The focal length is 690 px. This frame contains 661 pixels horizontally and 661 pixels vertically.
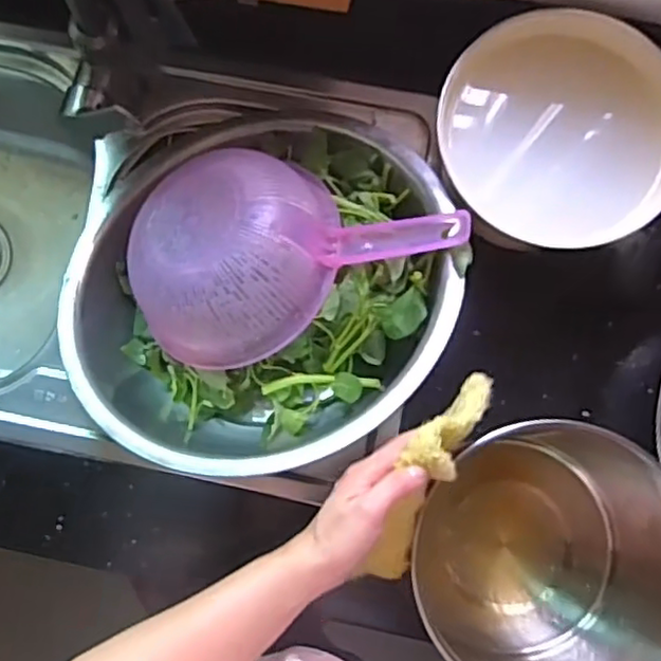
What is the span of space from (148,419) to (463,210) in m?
0.343

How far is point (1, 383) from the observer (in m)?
0.652

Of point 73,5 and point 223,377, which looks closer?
point 73,5

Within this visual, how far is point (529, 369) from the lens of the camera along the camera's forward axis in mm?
677

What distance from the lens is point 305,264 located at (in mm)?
594

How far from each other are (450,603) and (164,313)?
37.4 cm

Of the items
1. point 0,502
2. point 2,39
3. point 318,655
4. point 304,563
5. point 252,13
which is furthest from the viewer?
point 252,13

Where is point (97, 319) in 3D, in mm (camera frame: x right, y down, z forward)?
(-230, -10, 654)

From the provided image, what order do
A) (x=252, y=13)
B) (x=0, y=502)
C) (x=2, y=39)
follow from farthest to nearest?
(x=252, y=13)
(x=2, y=39)
(x=0, y=502)

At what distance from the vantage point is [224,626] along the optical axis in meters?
0.449

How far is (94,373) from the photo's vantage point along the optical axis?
613 millimetres

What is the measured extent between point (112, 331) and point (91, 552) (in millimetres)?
219

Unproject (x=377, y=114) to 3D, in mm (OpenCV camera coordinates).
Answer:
(42, -212, 714)

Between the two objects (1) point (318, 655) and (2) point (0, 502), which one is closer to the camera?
(1) point (318, 655)

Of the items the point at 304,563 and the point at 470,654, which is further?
the point at 470,654

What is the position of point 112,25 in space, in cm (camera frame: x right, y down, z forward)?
(-18.3, -25.1, 57.2)

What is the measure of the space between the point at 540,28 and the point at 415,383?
1.106ft

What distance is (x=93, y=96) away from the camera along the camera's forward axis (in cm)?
60.5

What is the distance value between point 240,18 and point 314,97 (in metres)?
0.132

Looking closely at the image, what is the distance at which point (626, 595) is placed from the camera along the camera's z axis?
0.645 m

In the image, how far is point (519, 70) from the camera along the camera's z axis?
2.170ft

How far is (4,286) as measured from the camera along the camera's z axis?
0.858 meters

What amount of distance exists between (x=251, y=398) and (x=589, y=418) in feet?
1.046
